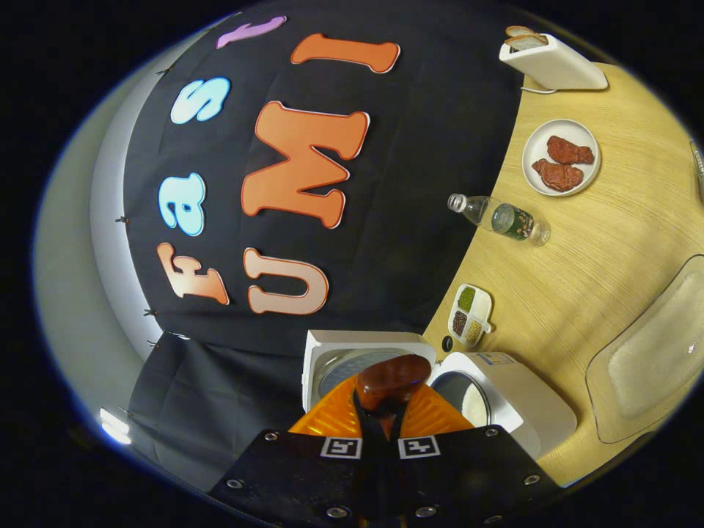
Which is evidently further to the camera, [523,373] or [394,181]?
[394,181]

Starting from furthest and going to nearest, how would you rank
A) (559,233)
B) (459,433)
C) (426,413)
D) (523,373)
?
(559,233) > (523,373) > (426,413) > (459,433)

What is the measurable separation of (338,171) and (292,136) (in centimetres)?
17.9

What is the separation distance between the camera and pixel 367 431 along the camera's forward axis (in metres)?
0.072

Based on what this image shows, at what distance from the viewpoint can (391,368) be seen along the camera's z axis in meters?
0.103

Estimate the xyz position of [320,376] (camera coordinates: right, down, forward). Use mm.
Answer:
(-54, 199, 330)

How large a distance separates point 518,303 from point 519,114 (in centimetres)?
60.0

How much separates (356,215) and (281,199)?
0.753 feet

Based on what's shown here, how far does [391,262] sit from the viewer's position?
762mm

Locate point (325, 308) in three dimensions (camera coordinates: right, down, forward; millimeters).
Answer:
(-100, 189, 876)

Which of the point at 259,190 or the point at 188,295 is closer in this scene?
the point at 259,190

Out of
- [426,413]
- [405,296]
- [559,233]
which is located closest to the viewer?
[426,413]

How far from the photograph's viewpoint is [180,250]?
0.743 meters

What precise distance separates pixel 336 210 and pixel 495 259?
1.521 ft

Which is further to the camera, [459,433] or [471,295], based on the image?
[471,295]

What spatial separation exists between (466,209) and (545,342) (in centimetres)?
32.0

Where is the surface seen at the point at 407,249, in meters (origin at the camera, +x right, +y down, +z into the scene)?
(0.176, -0.052, 0.737)

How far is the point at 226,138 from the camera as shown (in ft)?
1.771

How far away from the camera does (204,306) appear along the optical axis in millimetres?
882

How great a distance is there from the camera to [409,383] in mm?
92

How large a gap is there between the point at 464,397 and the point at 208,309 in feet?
3.314

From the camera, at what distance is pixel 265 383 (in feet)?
2.771

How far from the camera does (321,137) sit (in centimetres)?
55.3
